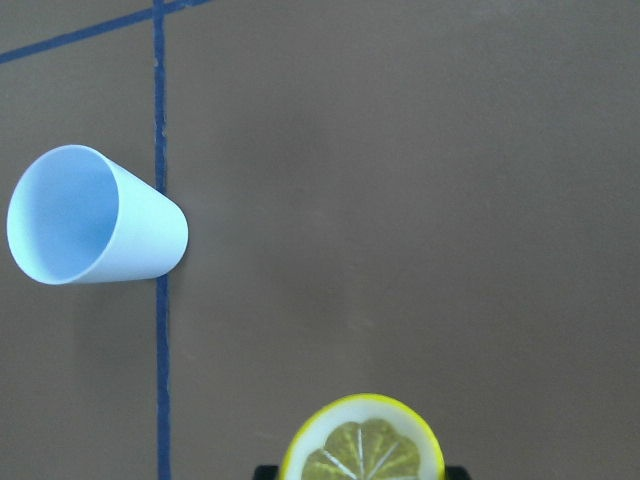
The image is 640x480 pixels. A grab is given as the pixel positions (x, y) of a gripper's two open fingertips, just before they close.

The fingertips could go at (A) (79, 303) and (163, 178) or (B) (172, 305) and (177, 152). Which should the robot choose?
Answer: A

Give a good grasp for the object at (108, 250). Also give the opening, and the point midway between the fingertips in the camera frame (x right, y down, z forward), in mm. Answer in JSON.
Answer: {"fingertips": [[76, 296], [121, 153]], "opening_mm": 90, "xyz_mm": [-134, -9, 279]}

